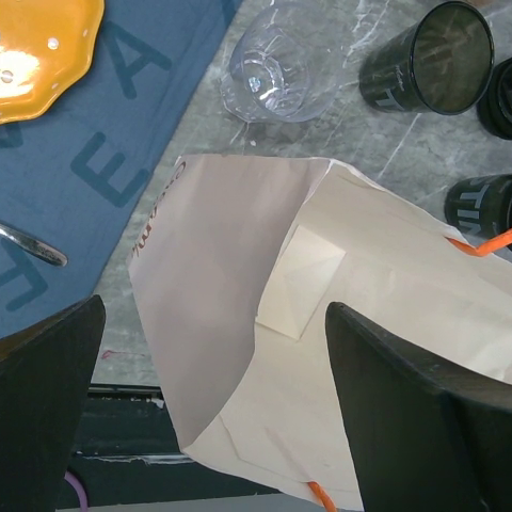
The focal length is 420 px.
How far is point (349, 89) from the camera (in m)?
0.42
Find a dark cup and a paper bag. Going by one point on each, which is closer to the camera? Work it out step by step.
Dark cup: at (434, 68), depth: about 40.5 cm
Paper bag: at (251, 242), depth: about 17.3 cm
Depths: 17.3 < 40.5
Closer: paper bag
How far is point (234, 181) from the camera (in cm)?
21.5
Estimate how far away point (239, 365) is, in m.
0.14
